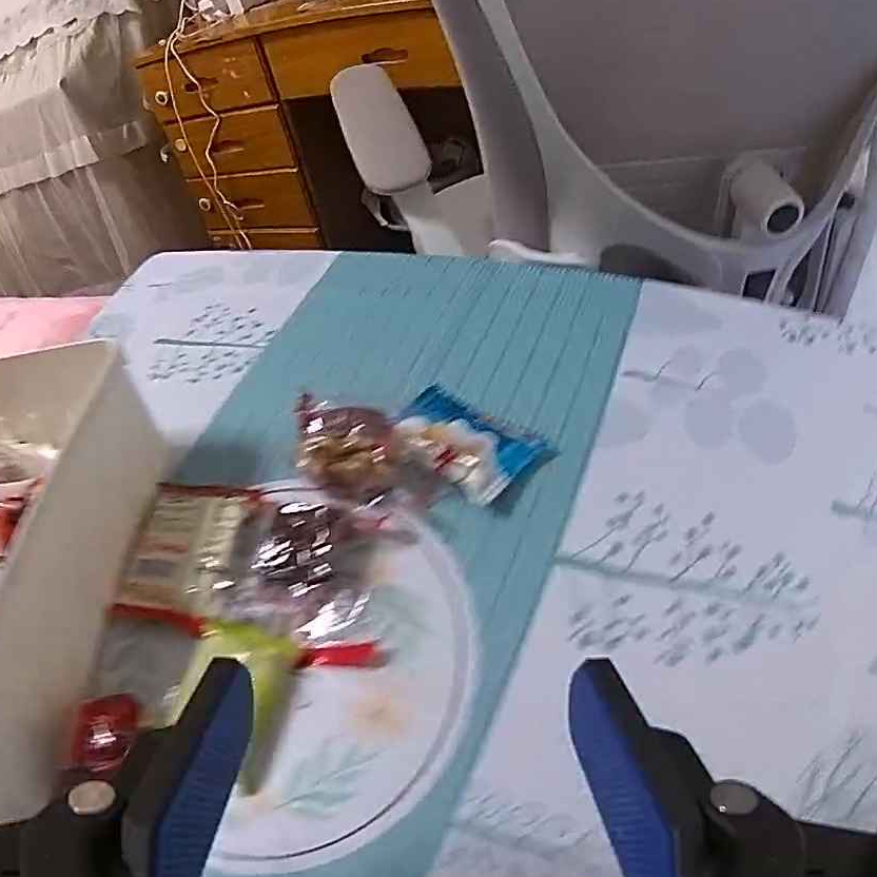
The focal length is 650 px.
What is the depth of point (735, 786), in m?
0.07
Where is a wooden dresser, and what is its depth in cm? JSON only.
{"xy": [235, 86], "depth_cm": 105.9}
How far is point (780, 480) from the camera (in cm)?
29.6
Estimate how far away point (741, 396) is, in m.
0.33
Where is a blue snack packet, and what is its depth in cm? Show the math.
Position in the image: (451, 439)
Edges: (398, 416), (519, 476)
Size in pixels = √((519 − 398)² + (476 − 416)²) = 135 px
Real size ≈ 7.2 cm
Distance from the camera = focal length × real size / size in pixels = 650 × 7.2 / 135 = 34.7 cm
